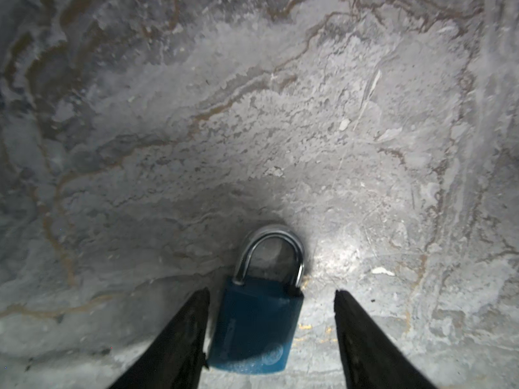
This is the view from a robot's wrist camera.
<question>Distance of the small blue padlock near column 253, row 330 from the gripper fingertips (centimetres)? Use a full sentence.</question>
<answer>Right now, the small blue padlock near column 253, row 330 is 1 cm from the gripper tips.</answer>
